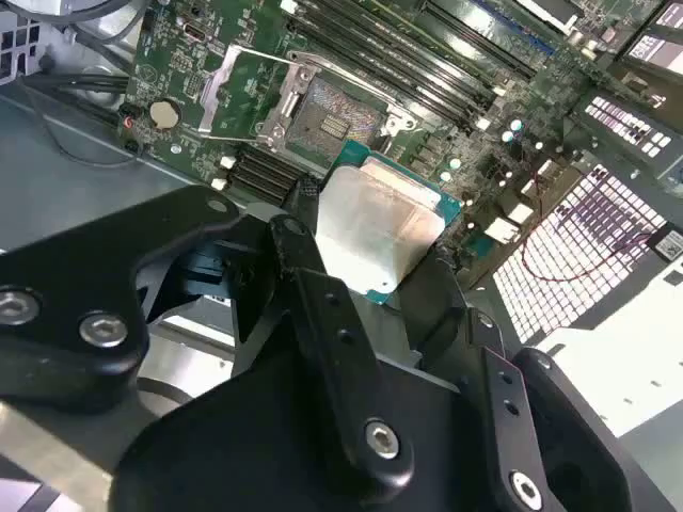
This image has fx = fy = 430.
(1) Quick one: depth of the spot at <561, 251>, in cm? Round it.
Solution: Roughly 28 centimeters from the viewpoint.
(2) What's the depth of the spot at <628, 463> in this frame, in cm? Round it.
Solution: Maybe 8 centimeters.
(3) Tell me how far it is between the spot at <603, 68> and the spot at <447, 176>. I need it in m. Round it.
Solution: My estimate is 0.12 meters.
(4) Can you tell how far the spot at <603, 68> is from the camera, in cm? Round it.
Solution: Its depth is about 27 centimeters.
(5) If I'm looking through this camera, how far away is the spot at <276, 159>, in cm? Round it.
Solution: Looks like 33 centimeters.
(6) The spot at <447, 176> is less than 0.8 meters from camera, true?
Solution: yes
